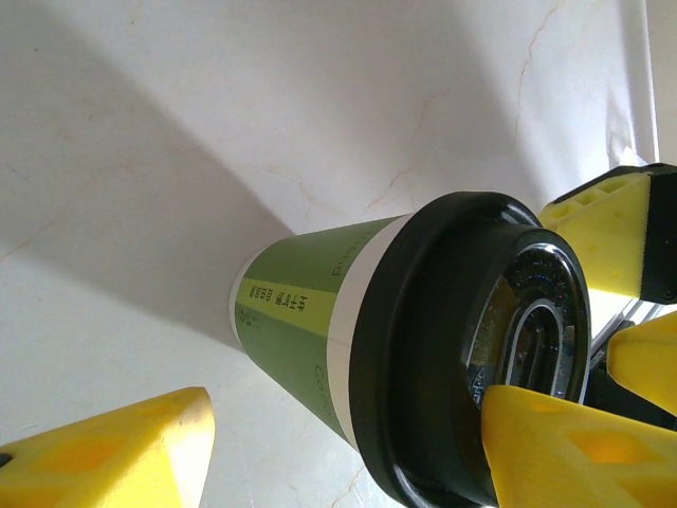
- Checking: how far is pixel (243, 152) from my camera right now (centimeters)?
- 18.9 cm.
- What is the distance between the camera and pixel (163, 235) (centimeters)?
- 17.0 cm.
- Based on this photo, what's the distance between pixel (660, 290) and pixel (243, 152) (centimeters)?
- 20.0 cm.
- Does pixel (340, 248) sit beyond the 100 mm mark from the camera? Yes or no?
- Yes.
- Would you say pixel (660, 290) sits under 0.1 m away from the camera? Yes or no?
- No.
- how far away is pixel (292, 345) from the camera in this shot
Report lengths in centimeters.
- 12.5 cm.
